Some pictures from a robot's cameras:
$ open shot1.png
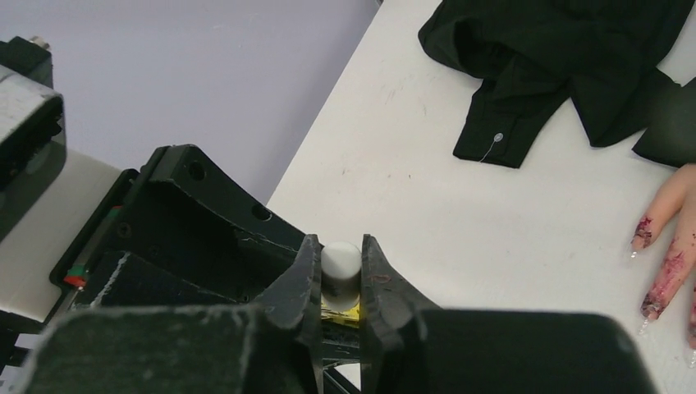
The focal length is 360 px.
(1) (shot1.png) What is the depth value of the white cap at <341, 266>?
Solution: Approximately 121mm
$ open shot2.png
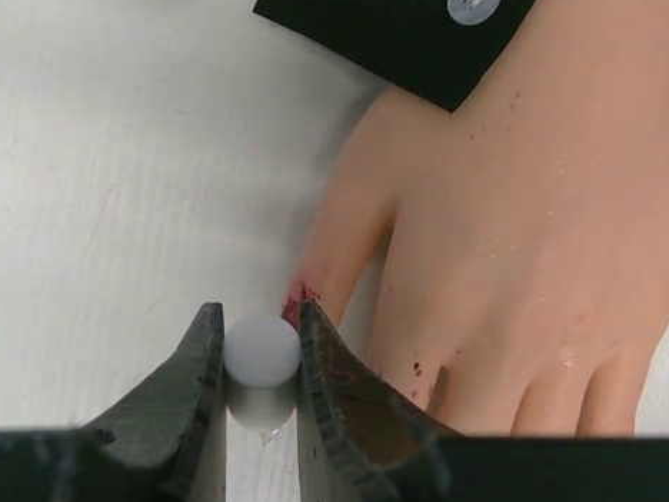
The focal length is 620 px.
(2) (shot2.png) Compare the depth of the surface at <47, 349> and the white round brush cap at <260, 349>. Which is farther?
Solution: The surface at <47, 349>
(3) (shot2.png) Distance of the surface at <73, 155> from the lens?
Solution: Approximately 181mm
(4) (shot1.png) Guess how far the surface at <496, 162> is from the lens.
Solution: Approximately 425mm
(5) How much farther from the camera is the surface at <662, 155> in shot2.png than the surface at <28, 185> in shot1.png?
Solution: 39mm
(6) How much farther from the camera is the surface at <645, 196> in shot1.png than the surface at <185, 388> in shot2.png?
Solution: 231mm
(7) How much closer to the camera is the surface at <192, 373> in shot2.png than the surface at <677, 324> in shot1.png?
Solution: 176mm
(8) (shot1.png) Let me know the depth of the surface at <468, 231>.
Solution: Approximately 413mm
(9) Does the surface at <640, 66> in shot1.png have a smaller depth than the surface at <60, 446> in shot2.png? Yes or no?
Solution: No
